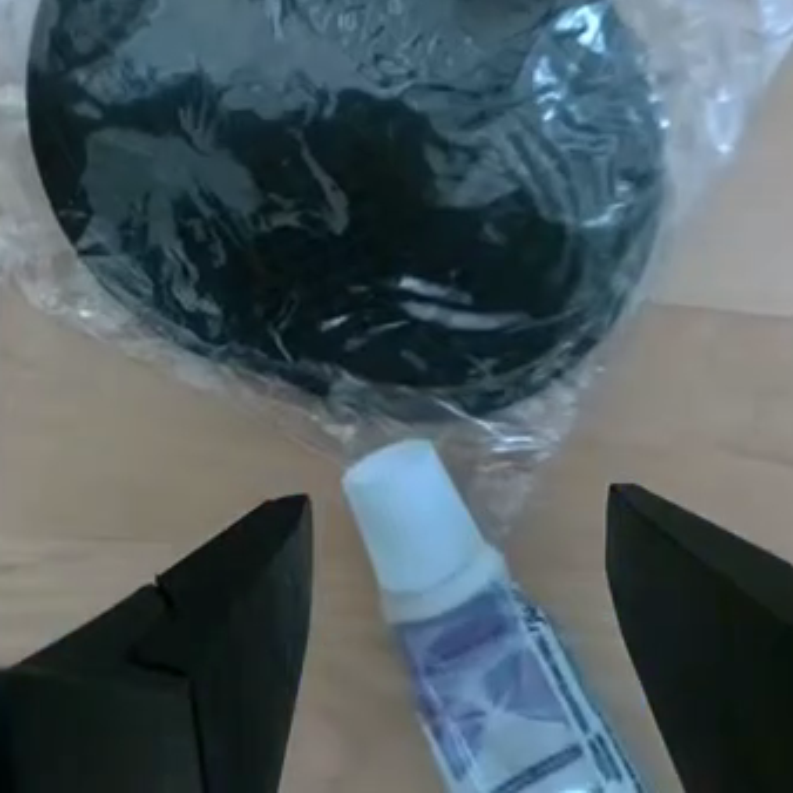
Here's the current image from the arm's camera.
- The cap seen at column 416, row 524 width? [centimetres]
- 1.6 cm
